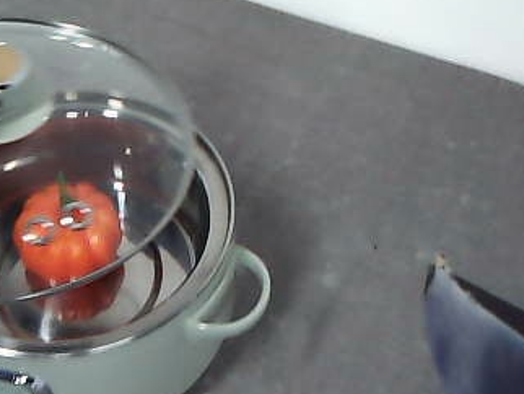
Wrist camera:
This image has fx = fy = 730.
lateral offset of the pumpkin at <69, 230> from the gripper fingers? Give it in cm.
left: 7.3
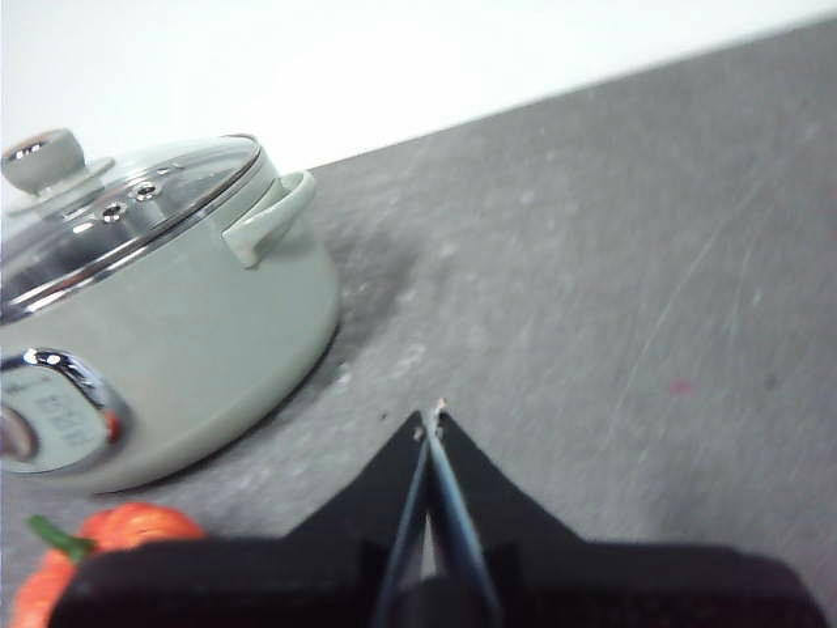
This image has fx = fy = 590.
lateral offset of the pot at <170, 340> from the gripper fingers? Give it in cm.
left: 13.4
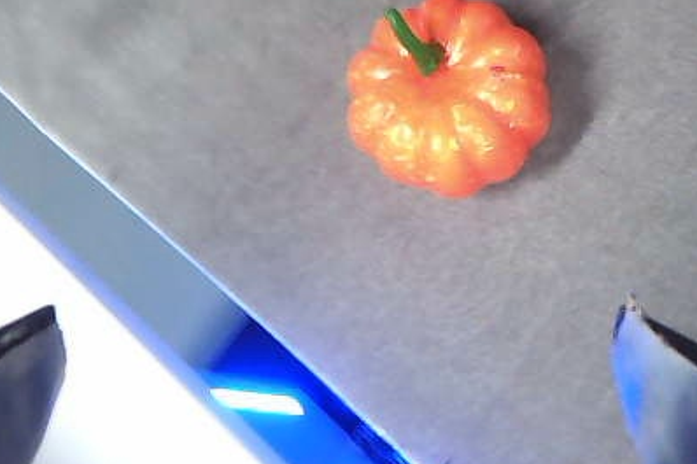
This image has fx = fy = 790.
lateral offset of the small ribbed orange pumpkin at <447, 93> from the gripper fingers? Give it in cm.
right: 4.1
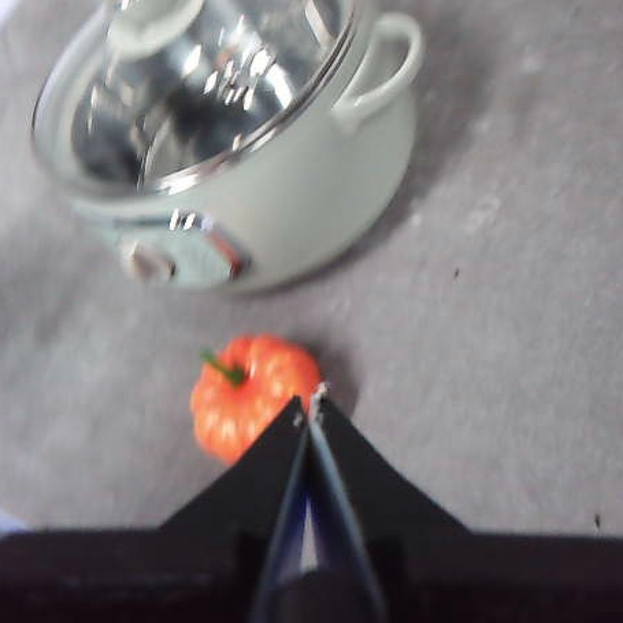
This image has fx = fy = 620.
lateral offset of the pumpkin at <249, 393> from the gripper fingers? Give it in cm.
left: 3.4
